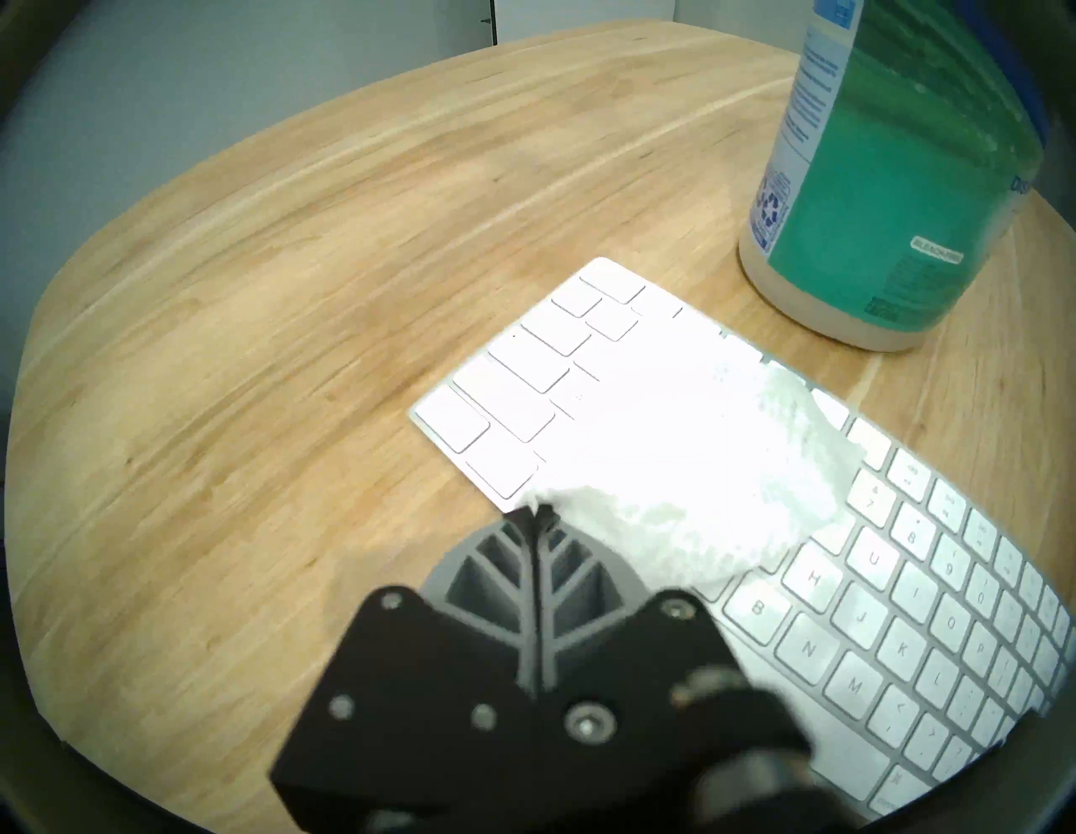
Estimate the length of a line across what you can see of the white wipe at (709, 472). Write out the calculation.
Actual size ≈ 8.0 cm
Endpoints: (601, 399), (806, 539)
Size in the image = √((806 - 601)² + (539 - 399)²) = 248 px
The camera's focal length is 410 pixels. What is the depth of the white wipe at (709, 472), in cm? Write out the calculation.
Depth = focal length × actual size / size in the image = 410 × 8.0 / 248 = 13.2 cm
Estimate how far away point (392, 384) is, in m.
0.163
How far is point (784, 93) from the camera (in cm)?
36.0
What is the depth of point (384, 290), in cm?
19.4
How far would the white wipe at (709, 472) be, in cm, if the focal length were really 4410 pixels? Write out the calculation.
Depth = focal length × actual size / size in the image = 4410 × 8.0 / 248 = 142.3 cm
